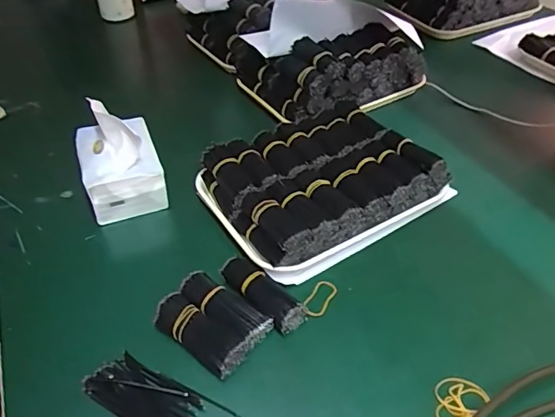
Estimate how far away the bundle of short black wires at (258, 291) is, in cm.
52.1
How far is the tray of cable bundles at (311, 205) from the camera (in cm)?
64.2
